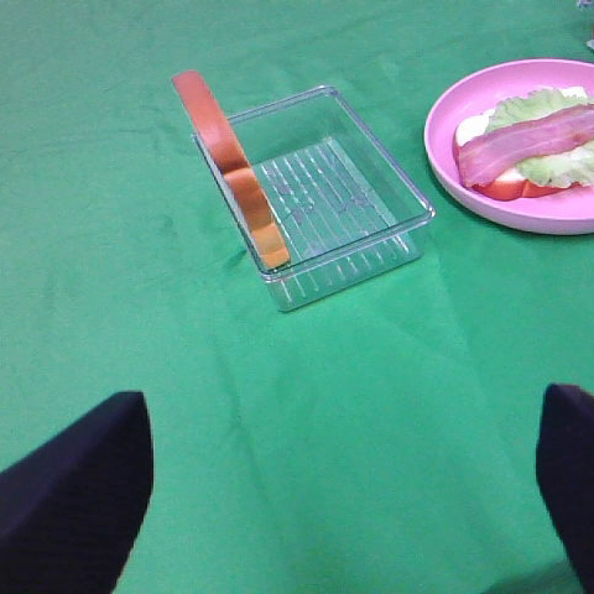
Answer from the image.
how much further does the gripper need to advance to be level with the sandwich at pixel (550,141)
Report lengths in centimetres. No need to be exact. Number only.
38
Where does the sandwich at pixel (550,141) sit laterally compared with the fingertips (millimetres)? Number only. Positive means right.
+169
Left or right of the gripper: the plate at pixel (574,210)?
right
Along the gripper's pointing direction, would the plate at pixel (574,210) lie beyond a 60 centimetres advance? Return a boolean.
false
